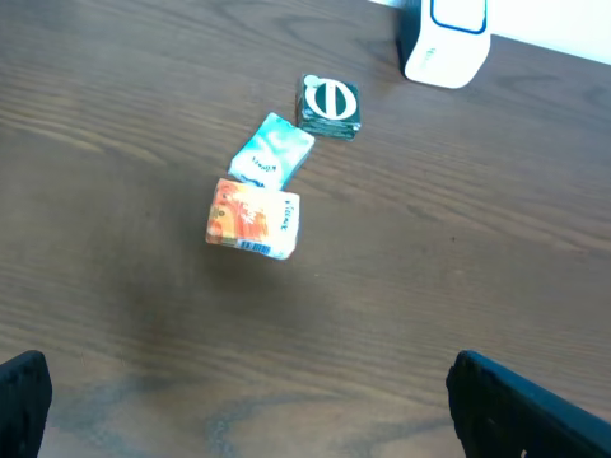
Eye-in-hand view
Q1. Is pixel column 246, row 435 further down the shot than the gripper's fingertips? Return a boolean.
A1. True

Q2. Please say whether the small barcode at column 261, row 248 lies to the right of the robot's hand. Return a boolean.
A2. True

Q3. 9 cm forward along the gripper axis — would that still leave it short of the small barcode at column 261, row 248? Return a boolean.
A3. True

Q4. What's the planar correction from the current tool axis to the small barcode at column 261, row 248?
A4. 1.3 cm right, 9.4 cm down

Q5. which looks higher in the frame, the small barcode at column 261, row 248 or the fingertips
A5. The small barcode at column 261, row 248

